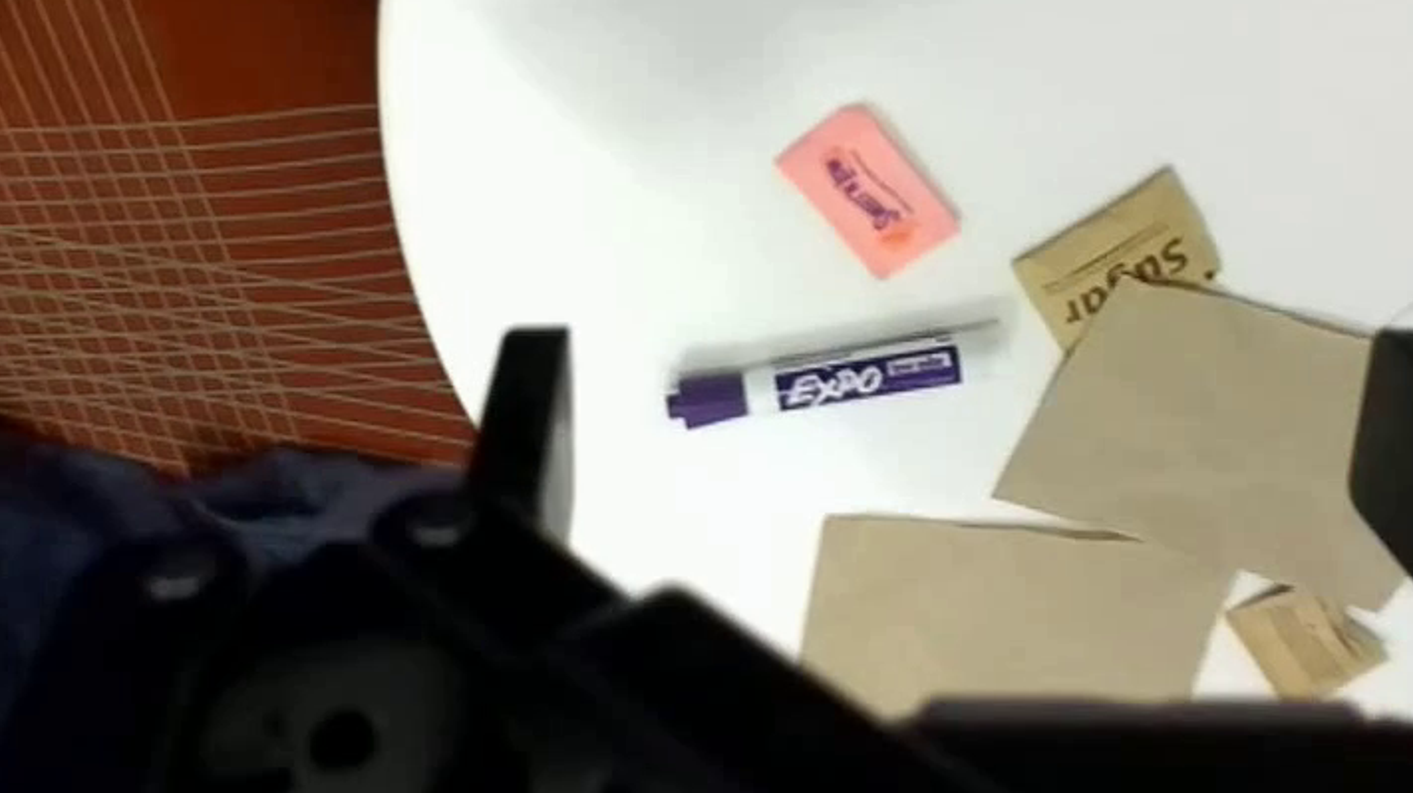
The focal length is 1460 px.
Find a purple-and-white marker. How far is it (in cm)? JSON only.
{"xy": [919, 362], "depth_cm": 51.1}
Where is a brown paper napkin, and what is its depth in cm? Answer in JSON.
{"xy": [962, 611], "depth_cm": 57.9}
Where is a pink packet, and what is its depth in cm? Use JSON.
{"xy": [847, 167], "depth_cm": 48.2}
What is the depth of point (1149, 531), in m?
0.566
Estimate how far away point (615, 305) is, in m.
0.504
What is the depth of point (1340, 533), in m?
0.570
